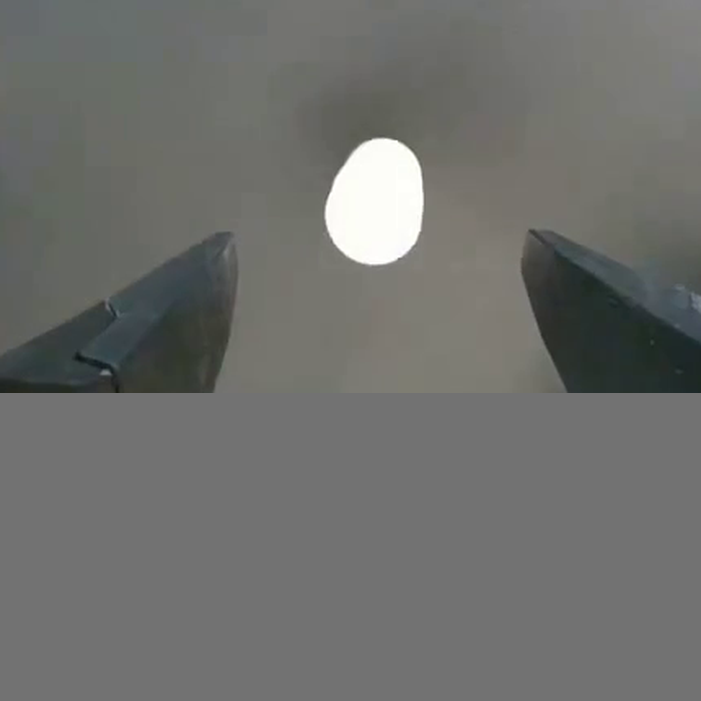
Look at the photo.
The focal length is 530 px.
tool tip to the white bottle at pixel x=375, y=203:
6.2 cm.
